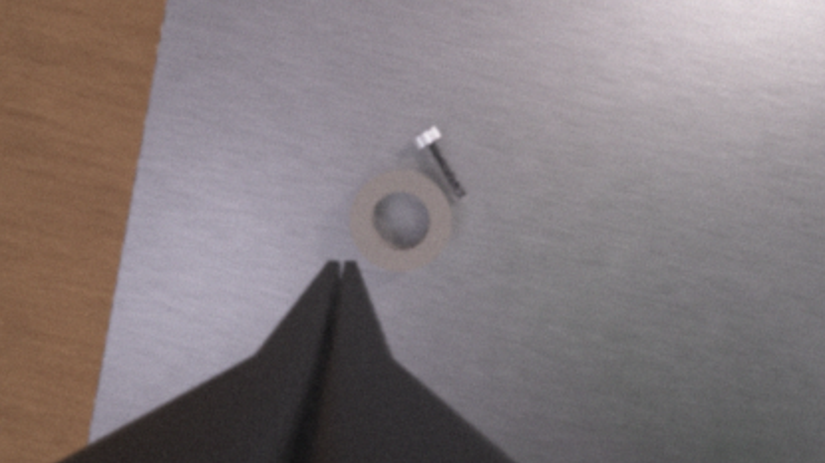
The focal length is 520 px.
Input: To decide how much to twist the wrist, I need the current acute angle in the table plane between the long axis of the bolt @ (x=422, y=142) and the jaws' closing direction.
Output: 58°
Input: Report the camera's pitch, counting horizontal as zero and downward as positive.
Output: 83°
